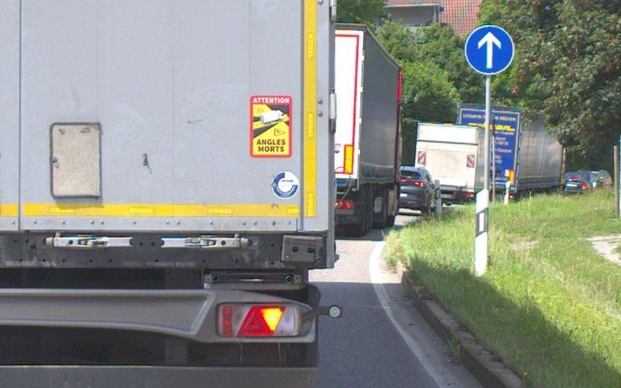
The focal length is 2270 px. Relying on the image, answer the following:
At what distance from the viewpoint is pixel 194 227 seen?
30.2 feet

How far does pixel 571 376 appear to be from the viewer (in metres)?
12.7

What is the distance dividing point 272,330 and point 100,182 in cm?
94

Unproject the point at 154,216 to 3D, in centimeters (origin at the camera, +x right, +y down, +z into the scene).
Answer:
(-63, 9, 910)

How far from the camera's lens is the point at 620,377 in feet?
43.0

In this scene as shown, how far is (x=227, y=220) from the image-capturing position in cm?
914

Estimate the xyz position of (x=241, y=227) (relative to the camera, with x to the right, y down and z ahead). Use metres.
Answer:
(-0.28, 0.14, 9.16)

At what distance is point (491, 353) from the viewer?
15.5 meters

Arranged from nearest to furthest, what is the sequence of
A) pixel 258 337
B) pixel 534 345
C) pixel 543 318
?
pixel 258 337 < pixel 534 345 < pixel 543 318

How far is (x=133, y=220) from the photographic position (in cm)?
909

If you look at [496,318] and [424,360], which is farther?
[496,318]

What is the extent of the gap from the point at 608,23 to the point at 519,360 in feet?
132

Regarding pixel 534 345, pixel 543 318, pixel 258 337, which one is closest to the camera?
pixel 258 337

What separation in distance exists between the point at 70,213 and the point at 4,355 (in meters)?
1.09

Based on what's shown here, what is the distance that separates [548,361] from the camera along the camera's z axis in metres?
14.0

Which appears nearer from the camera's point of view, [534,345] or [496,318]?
[534,345]

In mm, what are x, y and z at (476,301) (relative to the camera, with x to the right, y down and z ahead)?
(1396, 899, 19147)

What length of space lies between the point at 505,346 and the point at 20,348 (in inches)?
228

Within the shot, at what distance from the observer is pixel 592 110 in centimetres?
5671

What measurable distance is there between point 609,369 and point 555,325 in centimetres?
333

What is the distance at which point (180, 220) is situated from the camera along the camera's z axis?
912 centimetres

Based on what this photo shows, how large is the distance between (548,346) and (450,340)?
9.13ft
